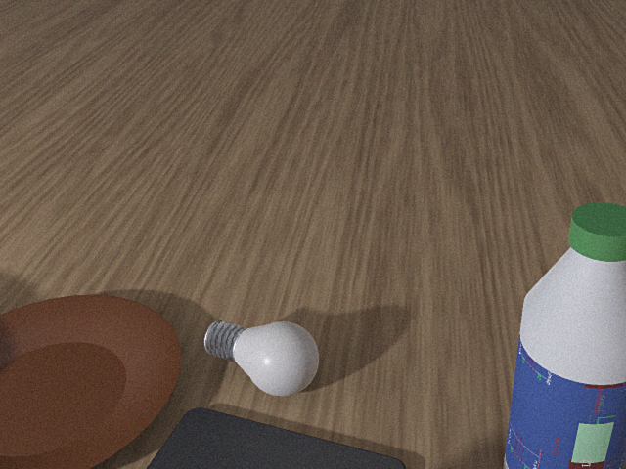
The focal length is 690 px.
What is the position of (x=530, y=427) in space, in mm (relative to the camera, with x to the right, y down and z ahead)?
(112, 100, 355)

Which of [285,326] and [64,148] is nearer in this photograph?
[285,326]

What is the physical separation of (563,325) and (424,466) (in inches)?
5.77

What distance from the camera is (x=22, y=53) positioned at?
4.002ft

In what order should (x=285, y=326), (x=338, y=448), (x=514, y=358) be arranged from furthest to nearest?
1. (x=514, y=358)
2. (x=285, y=326)
3. (x=338, y=448)

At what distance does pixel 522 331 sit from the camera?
1.125 feet

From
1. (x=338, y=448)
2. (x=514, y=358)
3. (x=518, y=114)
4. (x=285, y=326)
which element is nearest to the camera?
(x=338, y=448)

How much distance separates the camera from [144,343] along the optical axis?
509mm

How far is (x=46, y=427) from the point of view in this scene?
0.455 meters

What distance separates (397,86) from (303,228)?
0.386m

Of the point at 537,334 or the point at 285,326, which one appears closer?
the point at 537,334

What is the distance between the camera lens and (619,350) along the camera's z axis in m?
0.309

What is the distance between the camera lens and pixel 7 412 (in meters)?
0.468

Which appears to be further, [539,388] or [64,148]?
[64,148]

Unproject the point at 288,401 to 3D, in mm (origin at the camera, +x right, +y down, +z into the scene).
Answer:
(-17, 113, 466)

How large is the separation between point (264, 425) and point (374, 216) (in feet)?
0.921

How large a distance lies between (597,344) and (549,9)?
107.7 cm

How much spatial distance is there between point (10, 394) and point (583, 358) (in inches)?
15.02

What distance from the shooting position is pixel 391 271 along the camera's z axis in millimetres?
586

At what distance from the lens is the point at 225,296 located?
571 mm

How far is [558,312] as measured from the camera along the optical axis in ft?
1.042

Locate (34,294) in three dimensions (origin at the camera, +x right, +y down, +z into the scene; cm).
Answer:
(-24.0, 5.2, 59.1)

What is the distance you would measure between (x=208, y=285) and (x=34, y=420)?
0.584 ft
